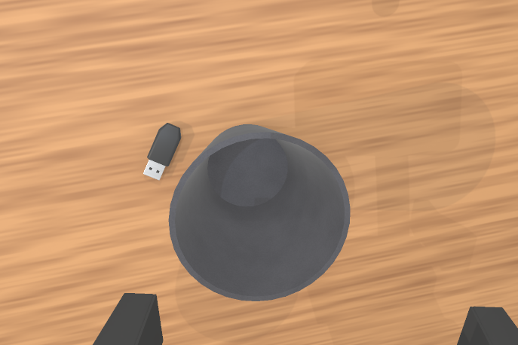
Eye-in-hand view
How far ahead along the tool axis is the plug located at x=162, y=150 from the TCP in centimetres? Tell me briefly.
17.3 centimeters or so.

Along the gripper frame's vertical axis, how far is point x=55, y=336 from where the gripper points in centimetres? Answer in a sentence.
Jog 17.6 centimeters down.

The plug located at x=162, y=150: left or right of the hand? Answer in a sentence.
It's left for the plug located at x=162, y=150.

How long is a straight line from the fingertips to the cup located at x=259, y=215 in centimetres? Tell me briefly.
18.4 centimeters, roughly.

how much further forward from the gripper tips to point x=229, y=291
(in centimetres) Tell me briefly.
Roughly 8.1 centimeters ahead of the tips.

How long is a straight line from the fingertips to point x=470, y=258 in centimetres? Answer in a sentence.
The gap is 28.8 centimeters.

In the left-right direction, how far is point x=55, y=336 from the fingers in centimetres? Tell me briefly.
Roughly 18.2 centimeters to the left for point x=55, y=336.

